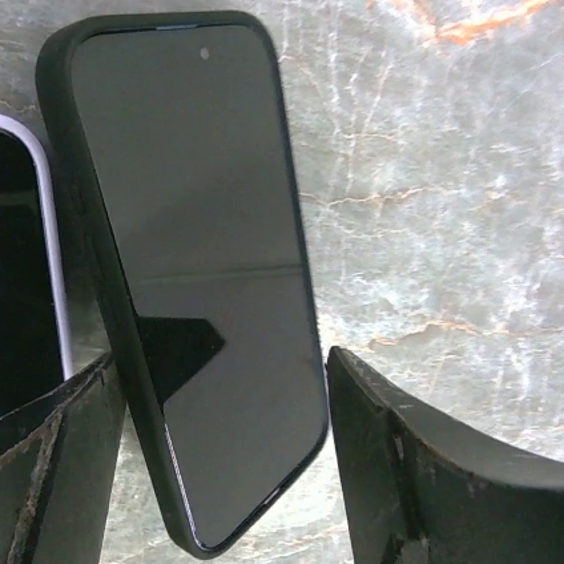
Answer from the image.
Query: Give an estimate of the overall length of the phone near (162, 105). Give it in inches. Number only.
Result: 6.3
